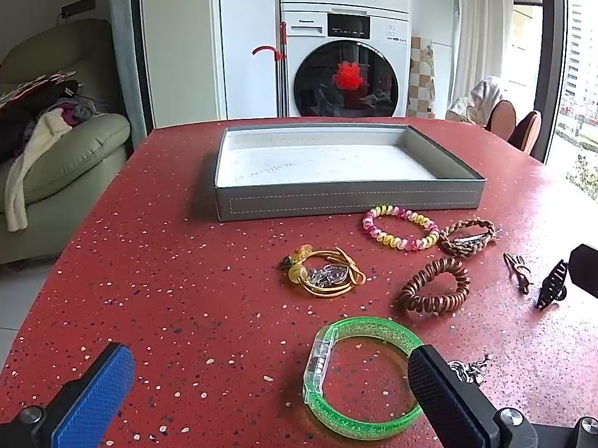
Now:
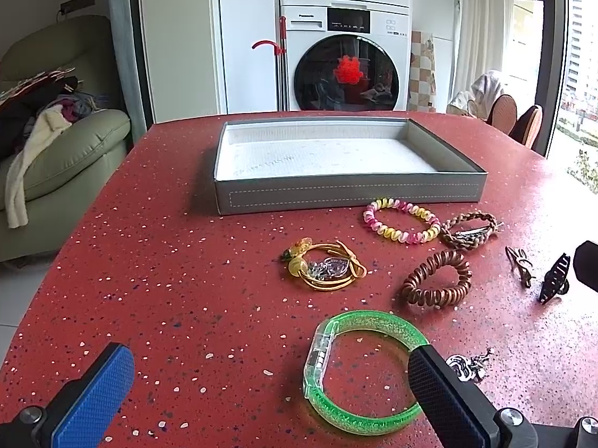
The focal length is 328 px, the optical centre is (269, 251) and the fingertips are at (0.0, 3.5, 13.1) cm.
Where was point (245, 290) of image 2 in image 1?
[244, 296]
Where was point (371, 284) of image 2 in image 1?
[370, 290]
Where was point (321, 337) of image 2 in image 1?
[321, 343]
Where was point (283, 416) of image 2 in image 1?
[282, 421]
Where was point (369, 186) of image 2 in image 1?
[369, 192]
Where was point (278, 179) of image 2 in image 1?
[278, 186]
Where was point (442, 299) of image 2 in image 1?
[440, 305]
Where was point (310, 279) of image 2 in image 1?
[310, 286]
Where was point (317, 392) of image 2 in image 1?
[316, 397]
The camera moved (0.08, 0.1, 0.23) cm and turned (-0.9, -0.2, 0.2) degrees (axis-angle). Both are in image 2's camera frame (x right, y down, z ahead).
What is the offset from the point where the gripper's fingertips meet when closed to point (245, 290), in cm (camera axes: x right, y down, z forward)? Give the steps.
Same point in image 1: (244, 296)
Lens distortion: small
With the camera's turn undone = (244, 296) rotated by (0.9, 0.2, -0.2) degrees = (245, 291)
Shift in y = 291 - 290 = 1 px, too small to triangulate
Estimated depth ≈ 22.6 cm
Right of the camera = (x - centre x) × depth / focal length = (245 - 269) × 22.6 / 328 = -1.7 cm
Down from the camera = (y - centre y) × depth / focal length = (290 - 251) × 22.6 / 328 = 2.7 cm
From the fingertips = (right, down, depth) - fingertips = (-1.7, 2.7, 22.6) - (0.0, 3.5, 13.1) = (-1.7, -0.8, 9.5) cm
Would the fingertips close on that exact spot? no
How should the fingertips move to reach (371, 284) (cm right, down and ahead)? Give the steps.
Same point in image 1: (370, 290)
Lens distortion: small
With the camera's turn undone = (370, 290) rotated by (0.9, 0.2, -0.2) degrees = (371, 284)
Shift in x = 371 - 371 = 0 px, too small to triangulate
Estimated depth ≈ 22.5 cm
Right of the camera ≈ 7.3 cm
Down from the camera ≈ 2.3 cm
From the fingertips = (right, down, depth) - fingertips = (7.3, 2.3, 22.5) - (0.0, 3.5, 13.1) = (7.3, -1.2, 9.4) cm
Would the fingertips close on that exact spot? no
